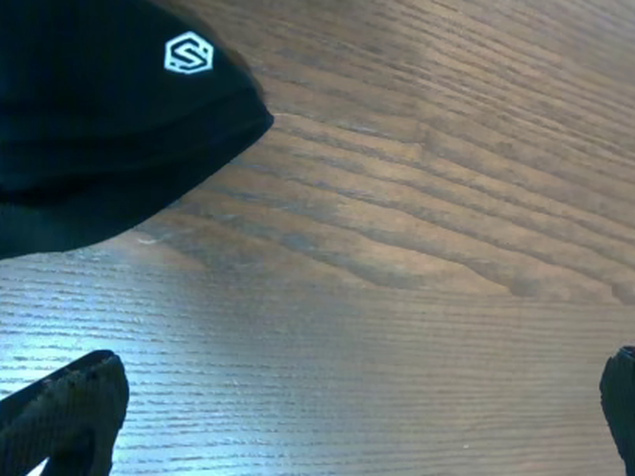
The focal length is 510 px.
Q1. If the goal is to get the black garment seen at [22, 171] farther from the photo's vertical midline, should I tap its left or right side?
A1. Right

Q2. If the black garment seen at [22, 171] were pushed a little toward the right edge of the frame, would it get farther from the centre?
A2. No

